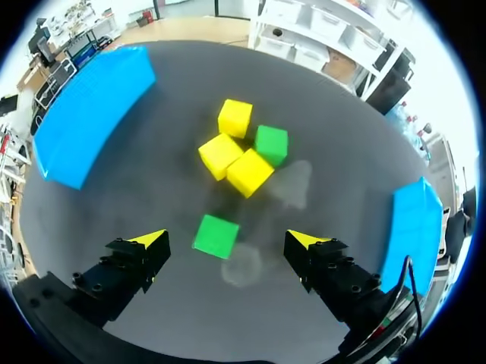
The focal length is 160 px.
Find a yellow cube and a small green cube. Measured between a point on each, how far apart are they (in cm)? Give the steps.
Yellow cube: pixel (250, 171), depth ≈ 13.6 cm
Small green cube: pixel (216, 234), depth ≈ 12.0 cm
Gap in the image plane ≈ 5.7 cm
Depth gap = 13.6 - 12.0 = 1.6 cm
Total distance = sqrt(gap in the image plane^2 + depth gap^2) = sqrt(5.7^2 + 1.6^2) = 5.9 cm
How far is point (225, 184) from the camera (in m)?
0.16
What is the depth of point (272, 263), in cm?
13.7
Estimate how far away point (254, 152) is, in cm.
14.3
